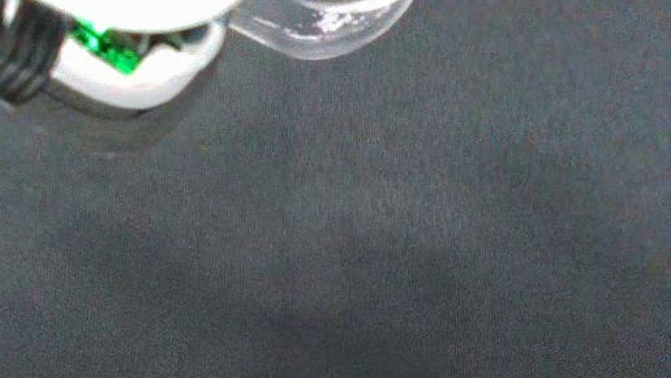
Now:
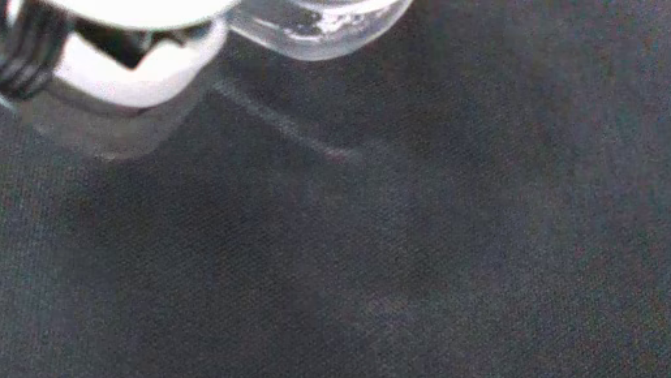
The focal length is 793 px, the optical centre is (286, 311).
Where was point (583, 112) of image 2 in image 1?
[420, 185]
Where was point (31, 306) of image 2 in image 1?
out of view
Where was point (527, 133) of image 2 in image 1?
[375, 203]
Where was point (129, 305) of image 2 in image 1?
[64, 342]
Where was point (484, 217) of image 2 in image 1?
[337, 269]
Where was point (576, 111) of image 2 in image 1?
[415, 184]
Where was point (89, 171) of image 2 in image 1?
[36, 242]
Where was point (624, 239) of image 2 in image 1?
[445, 283]
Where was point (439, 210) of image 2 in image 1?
[303, 265]
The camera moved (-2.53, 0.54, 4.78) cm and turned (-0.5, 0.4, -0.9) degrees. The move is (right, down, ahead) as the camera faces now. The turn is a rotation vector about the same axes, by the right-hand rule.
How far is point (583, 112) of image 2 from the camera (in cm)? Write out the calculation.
Same point in image 1: (420, 185)
Lens distortion: small
With the camera's turn undone = (420, 185) rotated by (0.5, -0.4, 0.9) degrees = (417, 180)
Parallax in x = 417 - 583 = -166 px
Pixels from centre = 417 - 286 = 131 px
Depth = (focal length × move right - pixels from centre × move ahead) / parallax = (793 × (-2.53) - 131 × 4.78) / (-166) = (-2006.29 - 626.18) / (-166) = -2632.47 / (-166) = 15.9 cm
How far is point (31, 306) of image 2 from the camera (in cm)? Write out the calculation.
Same point in image 1: out of view, so can't triangulate
Depth by eye ≈ 12.7 cm
